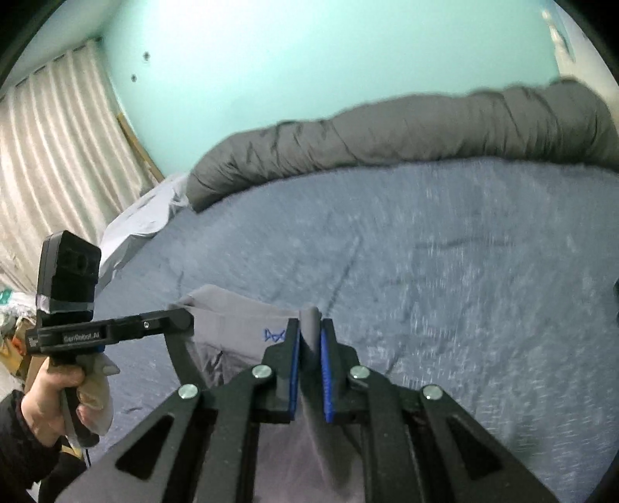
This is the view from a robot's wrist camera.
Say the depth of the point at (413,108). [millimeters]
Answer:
560
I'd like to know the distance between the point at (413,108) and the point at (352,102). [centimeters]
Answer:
35.7
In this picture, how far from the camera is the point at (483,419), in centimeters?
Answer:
15.2
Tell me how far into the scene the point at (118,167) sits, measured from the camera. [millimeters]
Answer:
1357
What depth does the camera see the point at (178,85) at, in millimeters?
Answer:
993
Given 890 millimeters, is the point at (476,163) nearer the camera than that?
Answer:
Yes
